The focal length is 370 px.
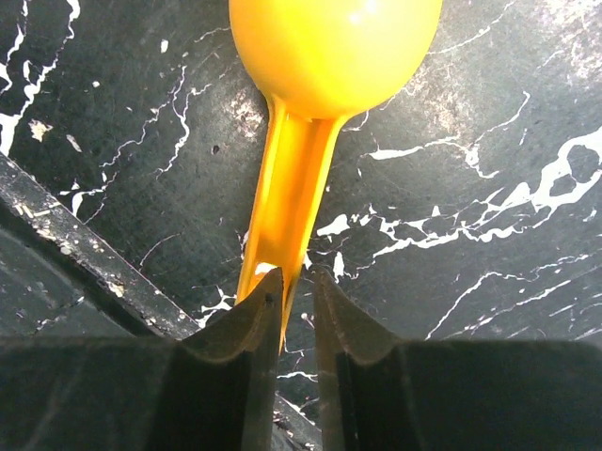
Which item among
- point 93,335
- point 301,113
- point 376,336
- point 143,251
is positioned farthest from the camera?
point 93,335

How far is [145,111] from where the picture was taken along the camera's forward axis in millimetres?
138

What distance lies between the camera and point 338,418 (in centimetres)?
6.1

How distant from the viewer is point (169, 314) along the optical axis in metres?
0.19

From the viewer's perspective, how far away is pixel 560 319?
0.18 metres

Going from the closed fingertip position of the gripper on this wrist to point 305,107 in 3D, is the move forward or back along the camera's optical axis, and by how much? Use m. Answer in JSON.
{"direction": "back", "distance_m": 0.038}

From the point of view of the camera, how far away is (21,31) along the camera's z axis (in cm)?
12.7

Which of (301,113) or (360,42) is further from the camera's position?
(301,113)

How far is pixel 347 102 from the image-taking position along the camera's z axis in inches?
4.13

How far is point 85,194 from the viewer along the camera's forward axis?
0.15 meters

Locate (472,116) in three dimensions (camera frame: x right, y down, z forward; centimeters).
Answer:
(6.3, -4.2, 13.6)

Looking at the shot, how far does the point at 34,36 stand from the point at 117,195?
0.06 m

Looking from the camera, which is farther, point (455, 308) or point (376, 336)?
point (455, 308)

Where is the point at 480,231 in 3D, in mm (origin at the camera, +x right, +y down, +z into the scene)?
(77, 1, 158)

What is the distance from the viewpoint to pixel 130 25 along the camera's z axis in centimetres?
12.5

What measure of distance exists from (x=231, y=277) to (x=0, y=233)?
0.11 meters

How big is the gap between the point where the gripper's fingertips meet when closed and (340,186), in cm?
4.1

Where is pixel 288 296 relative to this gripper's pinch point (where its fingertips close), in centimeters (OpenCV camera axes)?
(-0.4, 0.8, 0.1)

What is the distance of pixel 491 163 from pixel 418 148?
0.03 metres

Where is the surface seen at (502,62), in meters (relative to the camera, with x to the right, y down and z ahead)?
(0.070, -0.058, 0.127)

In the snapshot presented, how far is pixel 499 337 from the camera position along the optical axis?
185 millimetres

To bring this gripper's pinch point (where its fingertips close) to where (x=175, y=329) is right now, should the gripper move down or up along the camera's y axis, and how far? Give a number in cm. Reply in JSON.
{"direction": "down", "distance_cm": 3.3}

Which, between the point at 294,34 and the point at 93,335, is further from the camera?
the point at 93,335

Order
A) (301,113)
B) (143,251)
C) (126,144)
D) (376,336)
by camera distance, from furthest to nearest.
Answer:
(143,251) > (126,144) > (301,113) > (376,336)

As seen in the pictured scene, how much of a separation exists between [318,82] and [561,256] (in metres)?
0.14

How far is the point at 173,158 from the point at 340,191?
6.8cm
